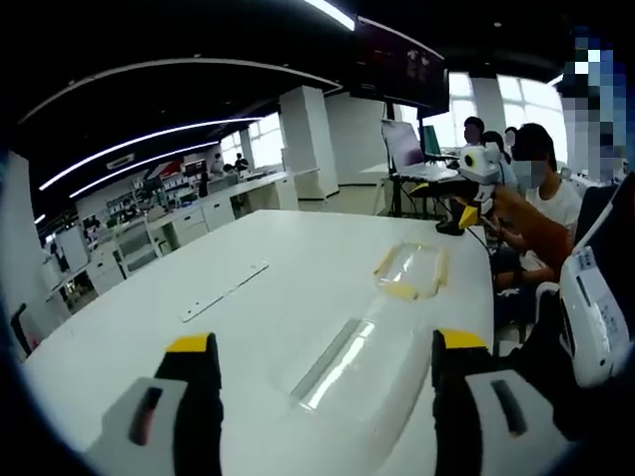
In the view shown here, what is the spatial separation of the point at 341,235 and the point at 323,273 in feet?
0.758

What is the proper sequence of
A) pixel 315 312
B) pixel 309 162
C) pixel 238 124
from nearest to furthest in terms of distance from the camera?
pixel 315 312 → pixel 309 162 → pixel 238 124

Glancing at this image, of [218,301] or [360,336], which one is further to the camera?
[218,301]

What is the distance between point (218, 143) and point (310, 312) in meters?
7.343

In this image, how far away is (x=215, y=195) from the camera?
2914 mm

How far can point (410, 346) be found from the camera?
10.65 inches

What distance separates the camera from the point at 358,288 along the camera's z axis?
1.420 feet

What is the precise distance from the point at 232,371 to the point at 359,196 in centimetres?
425.7

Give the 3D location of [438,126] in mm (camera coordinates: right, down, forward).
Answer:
(2570, -2392, 3473)

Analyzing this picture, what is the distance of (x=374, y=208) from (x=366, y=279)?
6.742ft

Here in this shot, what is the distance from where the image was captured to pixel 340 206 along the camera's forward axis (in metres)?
3.780

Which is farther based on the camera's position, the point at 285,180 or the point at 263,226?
the point at 285,180

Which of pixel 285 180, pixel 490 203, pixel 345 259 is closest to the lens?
pixel 490 203

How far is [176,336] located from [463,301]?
1.976 ft

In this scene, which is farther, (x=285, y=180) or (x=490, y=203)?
(x=285, y=180)

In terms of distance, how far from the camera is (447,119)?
129.22 inches

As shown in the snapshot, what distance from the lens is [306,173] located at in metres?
3.640

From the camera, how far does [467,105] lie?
286.5cm

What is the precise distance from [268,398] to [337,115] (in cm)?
543.1

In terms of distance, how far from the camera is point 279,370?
27.5 cm

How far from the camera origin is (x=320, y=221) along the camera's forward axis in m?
0.880

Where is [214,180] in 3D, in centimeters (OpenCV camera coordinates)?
(-202.2, -112.4, 364.6)

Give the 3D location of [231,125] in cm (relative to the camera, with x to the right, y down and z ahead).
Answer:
(-269.6, -347.7, 544.2)
